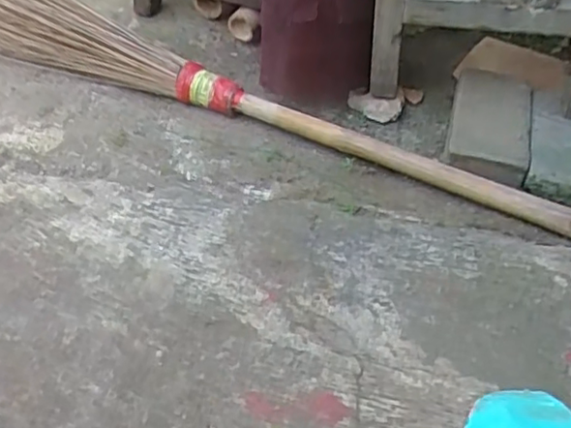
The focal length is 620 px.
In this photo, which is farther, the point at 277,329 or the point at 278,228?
the point at 278,228

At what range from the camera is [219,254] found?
0.76m

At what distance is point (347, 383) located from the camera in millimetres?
648

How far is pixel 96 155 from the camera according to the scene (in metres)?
0.90

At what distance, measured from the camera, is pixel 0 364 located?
25.41 inches

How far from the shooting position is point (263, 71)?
1.08 m

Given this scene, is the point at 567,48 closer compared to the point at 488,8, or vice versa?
the point at 488,8

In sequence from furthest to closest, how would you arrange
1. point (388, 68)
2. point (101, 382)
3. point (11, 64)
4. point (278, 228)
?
point (11, 64) → point (388, 68) → point (278, 228) → point (101, 382)

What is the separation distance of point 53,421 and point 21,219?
29.7 centimetres

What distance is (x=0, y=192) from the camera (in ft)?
2.71

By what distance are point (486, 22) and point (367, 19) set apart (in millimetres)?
174

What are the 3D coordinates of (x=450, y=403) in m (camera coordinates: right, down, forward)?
(0.166, 0.190, 0.643)

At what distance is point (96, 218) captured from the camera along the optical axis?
2.656 ft

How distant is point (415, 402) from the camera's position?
640mm

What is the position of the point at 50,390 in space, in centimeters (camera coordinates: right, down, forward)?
(-23.9, 18.0, 62.9)

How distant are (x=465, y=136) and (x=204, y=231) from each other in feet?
1.34

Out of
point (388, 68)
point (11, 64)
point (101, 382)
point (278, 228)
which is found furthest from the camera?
point (11, 64)

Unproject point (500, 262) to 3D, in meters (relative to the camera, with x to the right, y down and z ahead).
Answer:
(0.257, 0.058, 0.762)

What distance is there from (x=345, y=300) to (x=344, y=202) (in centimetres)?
17.1

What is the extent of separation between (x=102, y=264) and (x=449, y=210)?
1.494 feet

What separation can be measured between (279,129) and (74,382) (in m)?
0.48

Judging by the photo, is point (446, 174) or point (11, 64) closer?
point (446, 174)

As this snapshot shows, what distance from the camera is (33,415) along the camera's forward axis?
0.61 m
